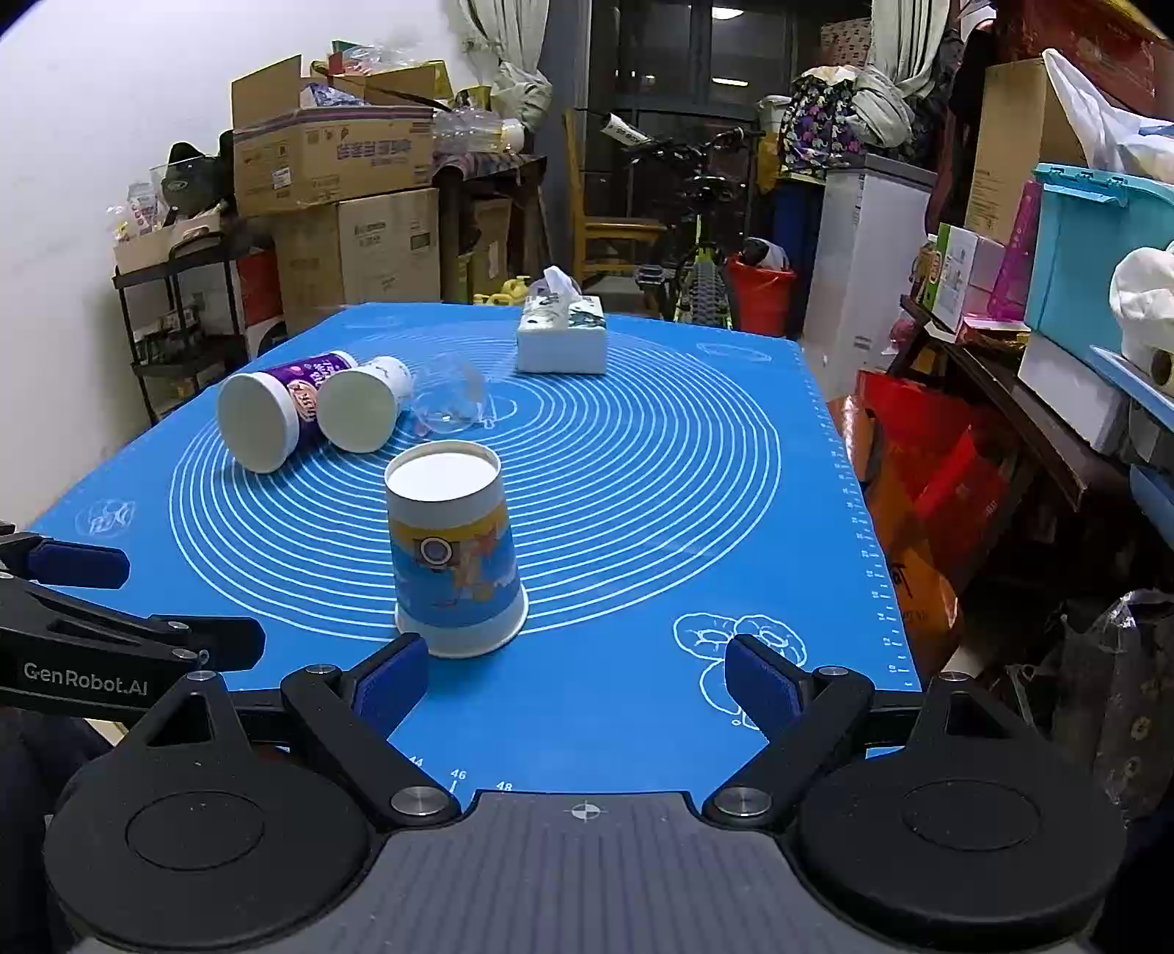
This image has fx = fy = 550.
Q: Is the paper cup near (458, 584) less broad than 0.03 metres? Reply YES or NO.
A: NO
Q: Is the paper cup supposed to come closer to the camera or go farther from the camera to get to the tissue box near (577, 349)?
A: farther
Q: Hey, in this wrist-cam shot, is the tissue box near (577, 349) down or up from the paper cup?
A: up
